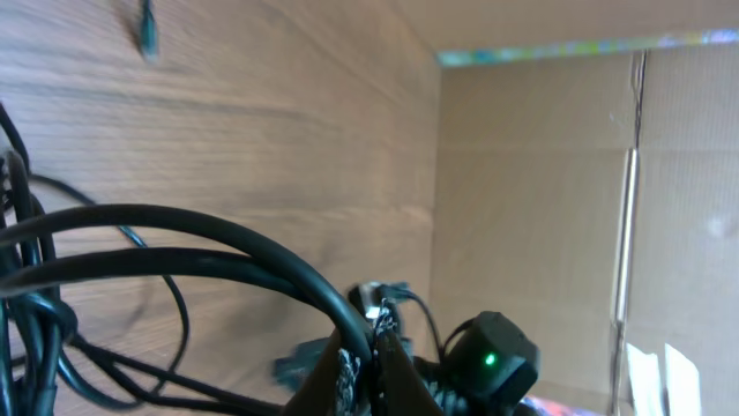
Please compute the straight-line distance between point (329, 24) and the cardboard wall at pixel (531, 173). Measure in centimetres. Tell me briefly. ~60.6 cm
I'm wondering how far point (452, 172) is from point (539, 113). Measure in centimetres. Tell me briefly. Best guess: 24.5 cm.
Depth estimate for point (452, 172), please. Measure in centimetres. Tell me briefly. Around 96.3 cm.
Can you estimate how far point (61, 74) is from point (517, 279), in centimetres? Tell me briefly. Best guess: 90.4 cm.
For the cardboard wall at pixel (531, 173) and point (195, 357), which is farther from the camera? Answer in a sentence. The cardboard wall at pixel (531, 173), it's more distant.
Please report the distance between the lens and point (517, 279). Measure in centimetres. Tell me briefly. Roughly 90.4 cm.
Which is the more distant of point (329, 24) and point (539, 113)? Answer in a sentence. The farther one is point (539, 113).
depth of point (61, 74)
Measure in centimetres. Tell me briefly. 23.2 cm, roughly.
